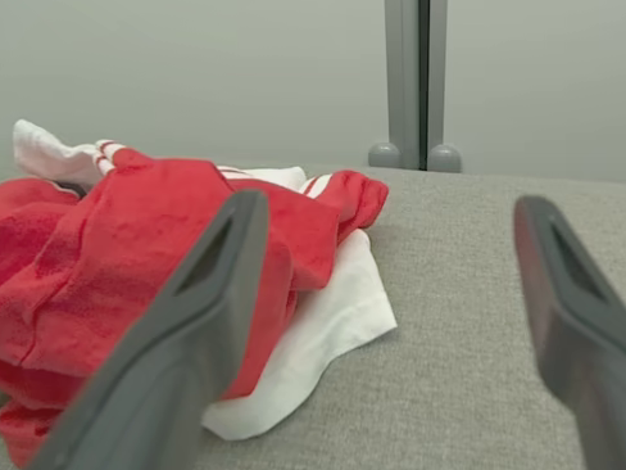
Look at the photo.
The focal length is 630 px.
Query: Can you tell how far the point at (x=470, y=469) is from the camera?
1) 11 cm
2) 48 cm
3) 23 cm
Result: 3
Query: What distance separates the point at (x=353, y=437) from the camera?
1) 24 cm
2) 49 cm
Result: 1
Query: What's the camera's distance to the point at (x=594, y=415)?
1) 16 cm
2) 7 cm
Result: 2
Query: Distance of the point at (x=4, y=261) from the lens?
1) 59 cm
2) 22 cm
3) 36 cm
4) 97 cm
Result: 2
